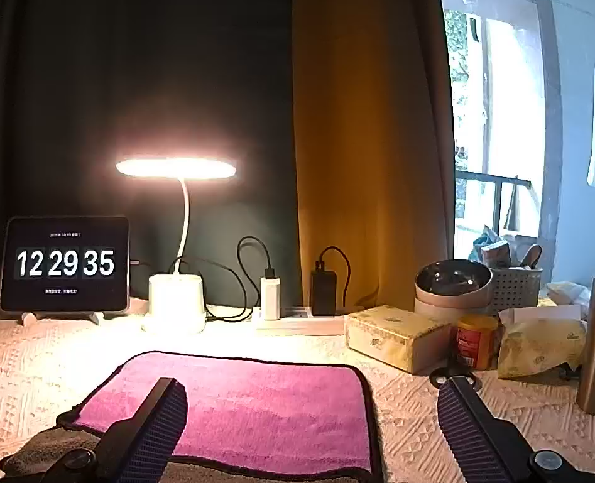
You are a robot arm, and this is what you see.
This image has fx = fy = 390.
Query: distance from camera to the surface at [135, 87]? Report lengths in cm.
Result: I'd say 61.9 cm.
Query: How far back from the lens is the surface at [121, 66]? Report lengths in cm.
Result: It's 61.3 cm away.
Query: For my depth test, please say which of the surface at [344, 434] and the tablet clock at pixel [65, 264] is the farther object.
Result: It's the tablet clock at pixel [65, 264].
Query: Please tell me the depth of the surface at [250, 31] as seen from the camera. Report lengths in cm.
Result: Depth: 59.0 cm.
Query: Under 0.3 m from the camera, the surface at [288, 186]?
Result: no
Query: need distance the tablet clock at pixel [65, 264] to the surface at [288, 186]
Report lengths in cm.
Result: I'd say 41.3 cm.
